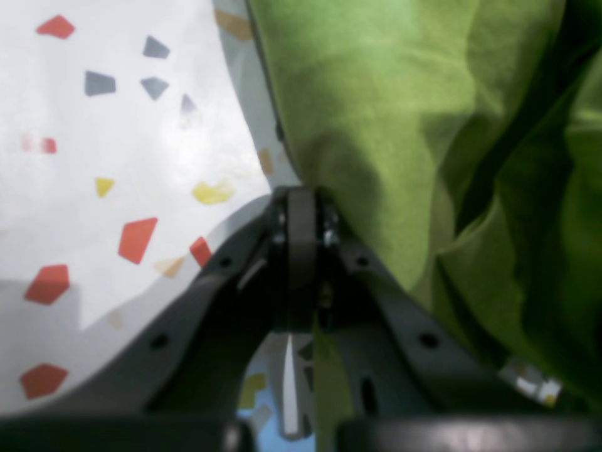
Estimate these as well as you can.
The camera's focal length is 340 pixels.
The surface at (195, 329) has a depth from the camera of 0.07 m.
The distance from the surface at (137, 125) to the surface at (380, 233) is 0.08 m.
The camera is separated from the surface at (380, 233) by 0.11 m.
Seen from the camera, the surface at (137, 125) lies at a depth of 0.10 m.
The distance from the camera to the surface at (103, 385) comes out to 0.05 m.
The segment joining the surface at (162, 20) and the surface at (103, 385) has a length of 0.10 m.
